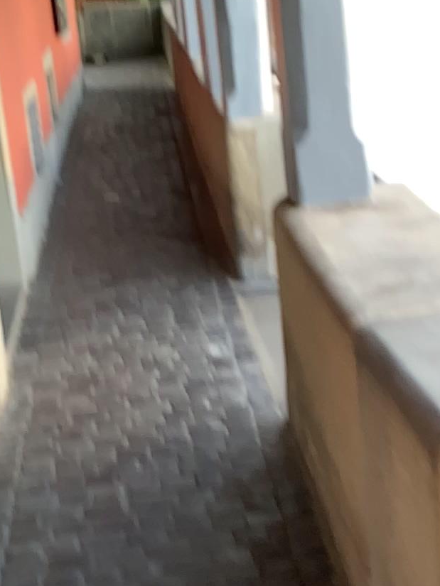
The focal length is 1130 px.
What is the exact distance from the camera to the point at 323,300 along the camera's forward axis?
8.22 ft

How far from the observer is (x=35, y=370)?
431 centimetres

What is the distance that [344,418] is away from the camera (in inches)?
95.3

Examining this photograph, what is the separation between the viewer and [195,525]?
3.04 m

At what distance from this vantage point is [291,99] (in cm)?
317

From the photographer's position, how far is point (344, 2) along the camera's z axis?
141 inches

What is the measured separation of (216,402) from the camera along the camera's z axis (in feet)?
12.7

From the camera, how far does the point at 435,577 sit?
181 centimetres

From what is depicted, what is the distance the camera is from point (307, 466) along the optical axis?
3.06m
